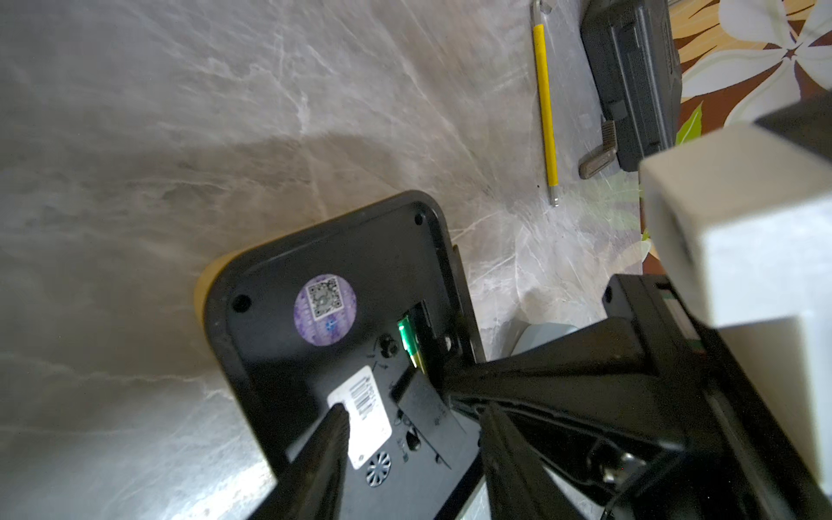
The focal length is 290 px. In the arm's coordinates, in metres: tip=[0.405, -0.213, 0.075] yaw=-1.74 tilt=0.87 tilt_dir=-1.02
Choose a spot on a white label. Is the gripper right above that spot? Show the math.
White label: at (371, 430)
Going straight down, the gripper lands at: (371, 398)
Error right in the picture ~ 0.001 m
Error up in the picture ~ -0.011 m
Picture right, in the arm's axes = (cos(yaw), sin(yaw)) = (cos(-1.74), sin(-1.74)) = (-0.168, -0.986)
Picture up, in the arm's axes = (-sin(yaw), cos(yaw)) = (0.986, -0.168)
Move = error right * picture right + error up * picture up = 0.001 * (-0.168, -0.986) + (-0.011) * (0.986, -0.168) = (-0.011, 0.001) m
Target = tip + move = (0.405, -0.213) + (-0.011, 0.001) = (0.394, -0.212) m
Length of the move = sqrt((-0.011)**2 + 0.001**2) = 0.011 m
Lined up (within 0.02 m)? 0.011 < 0.02, so yes
